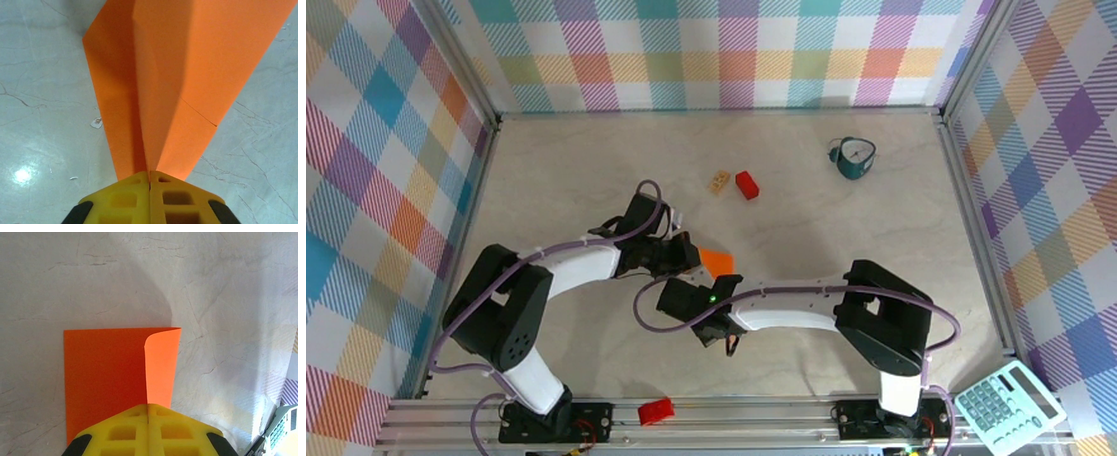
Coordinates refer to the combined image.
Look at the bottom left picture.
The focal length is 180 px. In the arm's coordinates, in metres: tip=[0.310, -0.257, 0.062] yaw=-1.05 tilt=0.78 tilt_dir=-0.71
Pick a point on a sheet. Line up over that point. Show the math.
Sheet: pixel (104, 376)
Spot straight below the gripper: (110, 390)
Gap right in the picture ≈ -0.002 m
Gap up in the picture ≈ 0.010 m
Picture right, in the arm's axes = (cos(yaw), sin(yaw)) = (cos(-1.05), sin(-1.05)) = (0.498, -0.867)
Picture up, in the arm's axes = (-sin(yaw), cos(yaw)) = (0.867, 0.498)
Move = gap right * picture right + gap up * picture up = -0.002 * (0.498, -0.867) + 0.010 * (0.867, 0.498) = (0.008, 0.007) m
New position = tip + move = (0.310, -0.257) + (0.008, 0.007) = (0.318, -0.250) m
Length of the move = sqrt(0.008^2 + 0.007^2) = 0.011 m
Lined up before the move (within 0.02 m)? 0.011 < 0.02, so yes
